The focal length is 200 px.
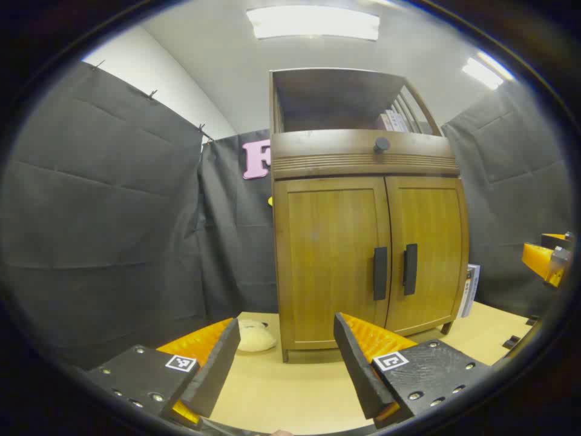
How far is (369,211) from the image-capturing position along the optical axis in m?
0.29

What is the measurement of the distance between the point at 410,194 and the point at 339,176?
0.430 feet

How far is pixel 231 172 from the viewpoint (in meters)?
0.94

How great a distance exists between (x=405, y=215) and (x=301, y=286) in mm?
218

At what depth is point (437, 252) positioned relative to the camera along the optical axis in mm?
276

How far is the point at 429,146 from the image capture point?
290 millimetres

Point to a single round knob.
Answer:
(381, 145)

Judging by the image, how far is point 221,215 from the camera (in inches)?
35.55

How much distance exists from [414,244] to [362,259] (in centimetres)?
9.3

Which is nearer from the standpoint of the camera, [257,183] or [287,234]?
[287,234]

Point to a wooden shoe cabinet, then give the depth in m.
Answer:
[365,242], 0.289 m

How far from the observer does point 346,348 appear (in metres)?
0.08

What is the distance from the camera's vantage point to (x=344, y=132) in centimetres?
29.6

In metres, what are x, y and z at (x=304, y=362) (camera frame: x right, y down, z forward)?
(0.033, 0.326, 0.285)

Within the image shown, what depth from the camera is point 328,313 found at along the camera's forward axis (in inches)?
11.04

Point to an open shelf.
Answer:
(341, 103)

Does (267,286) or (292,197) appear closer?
(292,197)

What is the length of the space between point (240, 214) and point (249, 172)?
0.930ft

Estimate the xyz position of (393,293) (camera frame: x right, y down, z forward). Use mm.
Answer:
(177, 144, 272)
